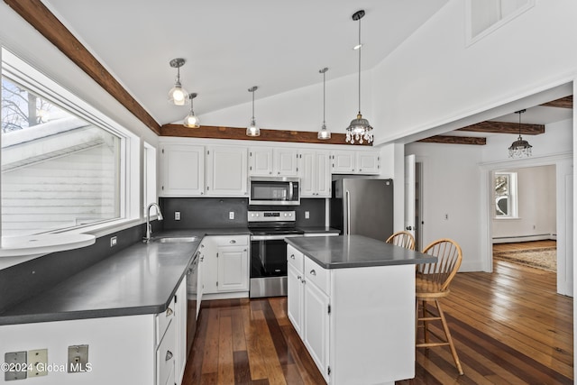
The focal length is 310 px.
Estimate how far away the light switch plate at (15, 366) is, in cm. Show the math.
Edges: (15, 351), (15, 380)
Real size ≈ 11.3 cm
Size in pixels = 380 - 351 = 29 px
Distance = focal length · real size / size in pixels = 310 · 11.3 / 29 = 120.8 cm
